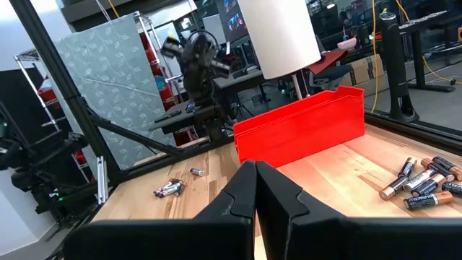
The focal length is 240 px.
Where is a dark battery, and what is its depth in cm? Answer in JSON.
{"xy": [450, 188], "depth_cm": 29.2}
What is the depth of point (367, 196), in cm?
34.0
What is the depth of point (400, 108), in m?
2.399
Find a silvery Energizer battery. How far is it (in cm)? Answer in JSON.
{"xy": [424, 176], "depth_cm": 32.1}
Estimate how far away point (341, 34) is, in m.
3.414
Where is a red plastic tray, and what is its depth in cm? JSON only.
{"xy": [318, 122], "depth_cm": 49.2}
